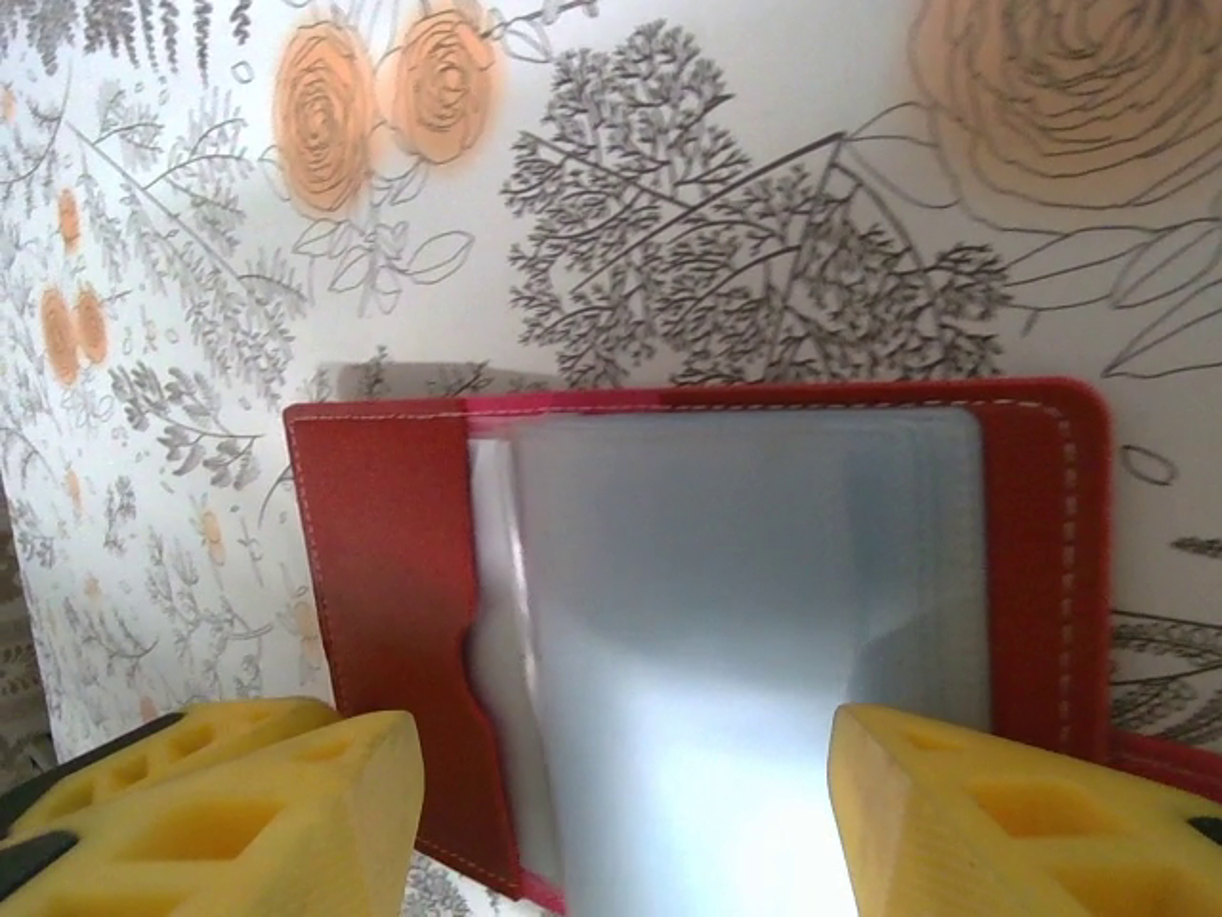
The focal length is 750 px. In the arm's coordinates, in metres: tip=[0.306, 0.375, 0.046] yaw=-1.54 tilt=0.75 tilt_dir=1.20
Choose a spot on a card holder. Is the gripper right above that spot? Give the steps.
Card holder: at (392, 575)
Spot straight below the gripper: (729, 674)
Gap right in the image ≈ -0.078 m
Gap up in the image ≈ 0.001 m
Image right, in the arm's axes = (cos(yaw), sin(yaw)) = (cos(-1.54), sin(-1.54)) = (0.031, -1.000)
Image up, in the arm's axes = (-sin(yaw), cos(yaw)) = (1.000, 0.031)
Move = gap right × image right + gap up × image up = -0.078 × (0.031, -1.000) + 0.001 × (1.000, 0.031) = (-0.001, 0.078) m
New position = tip + move = (0.306, 0.375) + (-0.001, 0.078) = (0.305, 0.453) m
Length of the move = √((-0.001)² + 0.078²) = 0.078 m
Lined up (within 0.02 m)? 0.078 ≥ 0.02, so no
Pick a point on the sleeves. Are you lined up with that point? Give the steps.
Sleeves: at (745, 575)
Spot straight below the gripper: (729, 674)
Gap right in the image ≈ 0.002 m
Gap up in the image ≈ 0.016 m
Image right, in the arm's axes = (cos(yaw), sin(yaw)) = (cos(-1.54), sin(-1.54)) = (0.031, -1.000)
Image up, in the arm's axes = (-sin(yaw), cos(yaw)) = (1.000, 0.031)
Move = gap right × image right + gap up × image up = 0.002 × (0.031, -1.000) + 0.016 × (1.000, 0.031) = (0.016, -0.002) m
New position = tip + move = (0.306, 0.375) + (0.016, -0.002) = (0.322, 0.373) m
Length of the move = √(0.016² + (-0.002)²) = 0.016 m
Lined up (within 0.02 m)? 0.016 < 0.02, so yes
